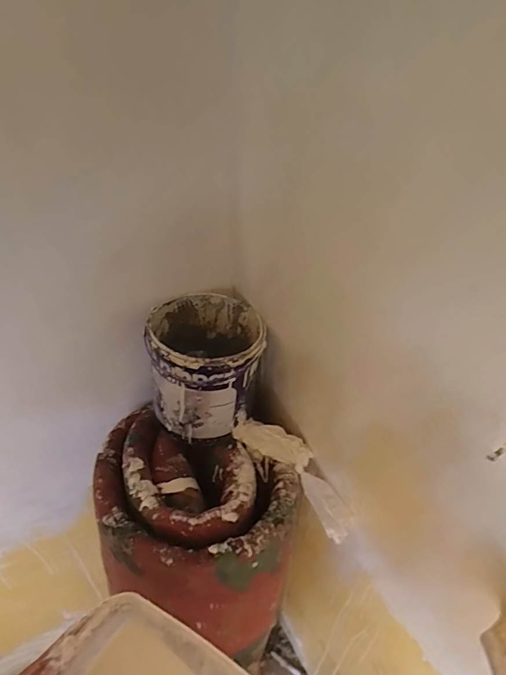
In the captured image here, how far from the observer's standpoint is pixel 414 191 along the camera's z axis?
565 millimetres

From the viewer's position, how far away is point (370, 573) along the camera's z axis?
2.104ft

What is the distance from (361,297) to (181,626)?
0.476m

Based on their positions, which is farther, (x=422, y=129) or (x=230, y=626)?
(x=230, y=626)

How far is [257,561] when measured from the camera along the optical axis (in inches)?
22.38

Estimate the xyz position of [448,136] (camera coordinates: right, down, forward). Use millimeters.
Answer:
(240, -247, 521)

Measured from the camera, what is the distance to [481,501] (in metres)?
0.394

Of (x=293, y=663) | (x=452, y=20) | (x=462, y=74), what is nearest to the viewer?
(x=452, y=20)

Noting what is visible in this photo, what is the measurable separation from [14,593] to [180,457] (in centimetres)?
54.8

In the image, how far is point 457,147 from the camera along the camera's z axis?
53.0 centimetres

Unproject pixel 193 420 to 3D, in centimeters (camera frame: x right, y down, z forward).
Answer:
(-9.3, 12.9, 65.7)

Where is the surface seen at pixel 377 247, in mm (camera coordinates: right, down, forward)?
(177, -128, 603)

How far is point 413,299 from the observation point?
2.152 ft

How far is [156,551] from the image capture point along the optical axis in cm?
55.0

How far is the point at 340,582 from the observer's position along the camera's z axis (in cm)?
74.0

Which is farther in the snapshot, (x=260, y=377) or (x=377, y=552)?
(x=260, y=377)

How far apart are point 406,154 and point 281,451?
1.509 ft

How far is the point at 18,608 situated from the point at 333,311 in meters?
0.908

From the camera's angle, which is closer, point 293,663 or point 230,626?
point 230,626

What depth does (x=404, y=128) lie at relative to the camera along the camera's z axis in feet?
1.679

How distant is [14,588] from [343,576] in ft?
2.213

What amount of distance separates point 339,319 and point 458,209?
22.4 centimetres

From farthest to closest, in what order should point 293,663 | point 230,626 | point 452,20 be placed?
1. point 293,663
2. point 230,626
3. point 452,20
